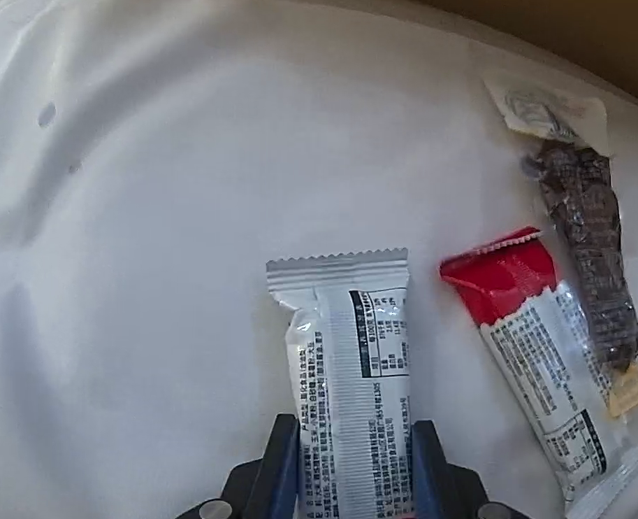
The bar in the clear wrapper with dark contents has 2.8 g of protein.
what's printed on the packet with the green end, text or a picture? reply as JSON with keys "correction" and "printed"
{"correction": "no packet has a green end, the coloured end is red", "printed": "text"}

Which one is less deep in the scene, the white sheet located at [71, 224] or the silver-and-red snack bar located at [347, 406]?
The silver-and-red snack bar

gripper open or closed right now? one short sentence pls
It's partly open, with a wrapped bar between the jaws.

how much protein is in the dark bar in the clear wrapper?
2.8 g of protein

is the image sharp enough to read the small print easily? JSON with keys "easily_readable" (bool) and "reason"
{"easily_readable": false, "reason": "image is soft and low-res, so the small characters blur together"}

